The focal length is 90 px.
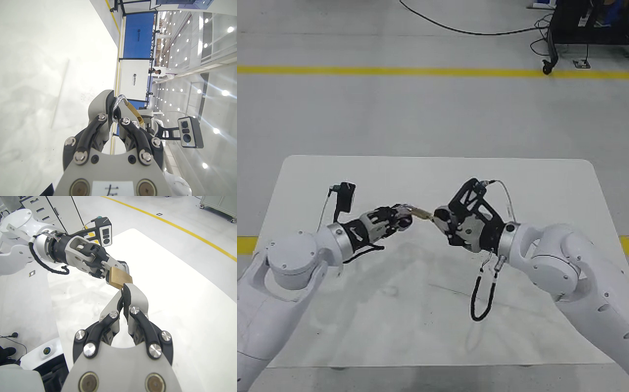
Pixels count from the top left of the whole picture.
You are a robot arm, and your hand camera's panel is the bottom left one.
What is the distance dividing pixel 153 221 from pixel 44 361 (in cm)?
278.5

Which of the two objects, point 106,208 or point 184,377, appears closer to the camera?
point 184,377

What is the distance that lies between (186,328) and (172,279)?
7.29 inches

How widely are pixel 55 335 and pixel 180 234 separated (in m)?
2.616

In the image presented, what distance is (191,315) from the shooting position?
0.932ft

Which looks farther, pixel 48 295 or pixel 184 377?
pixel 48 295

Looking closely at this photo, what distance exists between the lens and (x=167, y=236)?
1624 mm

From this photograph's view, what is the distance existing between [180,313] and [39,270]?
2466 mm

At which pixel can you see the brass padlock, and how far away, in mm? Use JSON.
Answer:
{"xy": [120, 278], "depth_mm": 172}

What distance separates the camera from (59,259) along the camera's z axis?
0.184 meters

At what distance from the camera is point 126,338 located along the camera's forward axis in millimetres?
281

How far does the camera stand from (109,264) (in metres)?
0.166

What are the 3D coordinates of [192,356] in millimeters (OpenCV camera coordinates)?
(200, 187, 233)

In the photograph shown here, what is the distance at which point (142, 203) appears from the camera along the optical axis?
8.488ft

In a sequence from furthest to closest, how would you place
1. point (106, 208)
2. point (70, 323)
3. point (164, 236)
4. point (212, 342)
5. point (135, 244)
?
point (106, 208), point (164, 236), point (135, 244), point (70, 323), point (212, 342)

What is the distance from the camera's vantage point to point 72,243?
153 mm

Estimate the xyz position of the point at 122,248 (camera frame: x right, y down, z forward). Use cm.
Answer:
(0.9, -23.3, 48.8)

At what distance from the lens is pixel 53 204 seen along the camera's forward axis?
55.16 inches
